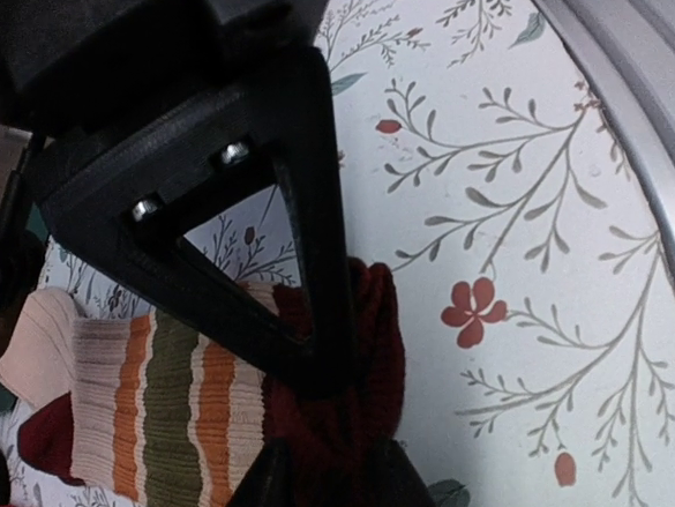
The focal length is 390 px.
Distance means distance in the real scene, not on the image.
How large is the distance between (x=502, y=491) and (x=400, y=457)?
0.094 feet

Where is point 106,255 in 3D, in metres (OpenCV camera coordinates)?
(-0.045, 0.000, 0.068)

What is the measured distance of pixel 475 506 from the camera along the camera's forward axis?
0.079 metres

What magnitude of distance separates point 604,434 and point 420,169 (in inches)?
3.87

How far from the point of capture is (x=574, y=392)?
0.080m

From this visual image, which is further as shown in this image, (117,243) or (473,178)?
(473,178)

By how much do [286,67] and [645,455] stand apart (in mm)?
115

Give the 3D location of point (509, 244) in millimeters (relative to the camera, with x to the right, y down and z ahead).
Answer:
(49, -3, 104)

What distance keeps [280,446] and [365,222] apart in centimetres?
7.6

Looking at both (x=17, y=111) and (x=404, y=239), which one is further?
(x=404, y=239)

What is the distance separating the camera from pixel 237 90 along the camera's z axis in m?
0.064

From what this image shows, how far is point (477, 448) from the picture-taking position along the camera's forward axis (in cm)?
8.6

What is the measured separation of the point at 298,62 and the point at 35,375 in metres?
0.249

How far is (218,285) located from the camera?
0.278 feet

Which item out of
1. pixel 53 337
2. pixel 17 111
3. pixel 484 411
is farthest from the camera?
pixel 53 337

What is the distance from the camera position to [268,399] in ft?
0.349

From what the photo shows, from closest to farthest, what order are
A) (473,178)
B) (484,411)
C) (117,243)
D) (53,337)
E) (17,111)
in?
(17,111) → (117,243) → (484,411) → (473,178) → (53,337)

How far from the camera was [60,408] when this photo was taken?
0.491 ft

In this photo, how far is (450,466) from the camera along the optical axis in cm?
8.7

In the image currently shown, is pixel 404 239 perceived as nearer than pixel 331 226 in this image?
No

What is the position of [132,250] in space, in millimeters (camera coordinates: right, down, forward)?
(-40, -1, 70)

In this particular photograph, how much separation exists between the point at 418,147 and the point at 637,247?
0.263ft

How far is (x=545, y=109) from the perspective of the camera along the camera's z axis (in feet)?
0.378
